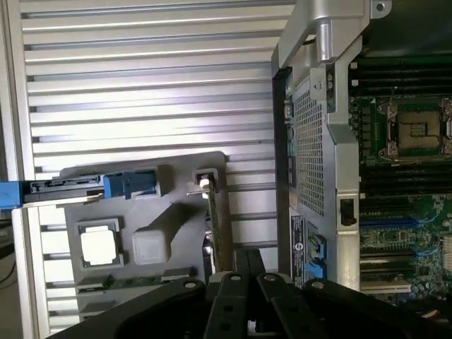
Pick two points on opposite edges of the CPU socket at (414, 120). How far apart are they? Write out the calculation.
Real span ≈ 7.6 cm
Edge pixels: (414, 99), (414, 160)
Span in pixels = 160 − 99 = 61 px
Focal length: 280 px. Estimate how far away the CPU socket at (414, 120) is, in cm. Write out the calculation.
Depth = focal length × real span ÷ span in pixels = 280 × 7.6 ÷ 61 = 34.9 cm
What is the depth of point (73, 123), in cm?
36.6
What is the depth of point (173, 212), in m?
0.315
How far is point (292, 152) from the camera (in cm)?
32.9
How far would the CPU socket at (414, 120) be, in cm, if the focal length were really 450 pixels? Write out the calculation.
Depth = focal length × real span ÷ span in pixels = 450 × 7.6 ÷ 61 = 56.1 cm
